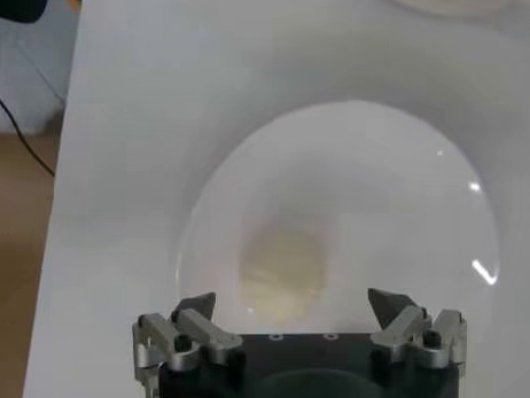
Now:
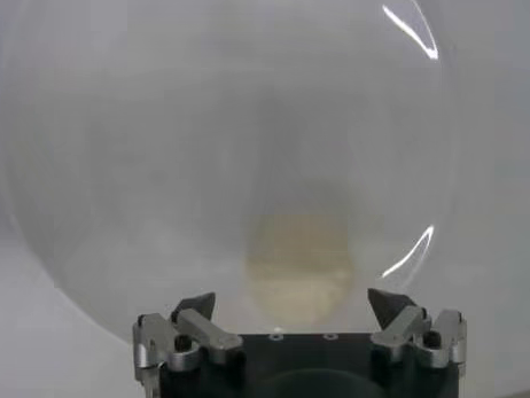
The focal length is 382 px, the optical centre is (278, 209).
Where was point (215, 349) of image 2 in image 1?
on the gripper
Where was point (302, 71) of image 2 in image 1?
[391, 222]
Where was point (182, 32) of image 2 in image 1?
[314, 185]
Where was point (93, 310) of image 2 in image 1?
hidden
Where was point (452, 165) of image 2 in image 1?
[491, 307]
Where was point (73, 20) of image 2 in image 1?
[246, 171]
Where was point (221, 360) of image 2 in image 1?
on the gripper
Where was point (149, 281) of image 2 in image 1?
hidden
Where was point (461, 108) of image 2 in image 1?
[507, 263]
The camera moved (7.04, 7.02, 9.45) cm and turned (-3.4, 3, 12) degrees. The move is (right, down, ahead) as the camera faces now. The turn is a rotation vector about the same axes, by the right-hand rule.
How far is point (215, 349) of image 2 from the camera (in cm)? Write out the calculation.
Same point in image 1: it moves with the camera, so can't triangulate
Depth ≈ 14.6 cm
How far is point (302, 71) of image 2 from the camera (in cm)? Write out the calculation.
Same point in image 1: (391, 222)
Lens distortion: small
Without the rotation = (391, 222) rotated by (3.4, -3, -12) degrees = (368, 178)
Disparity in y = 178 - 71 = 107 px
Pixels from centre = 178 - 209 = -31 px
Depth = (focal length · move down - pixels from centre · move ahead) / disparity = (382 · 7.02 - (-31) · 9.45) / 107 = (2681.64 - (-292.95)) / 107 = 2974.59 / 107 = 27.8 cm
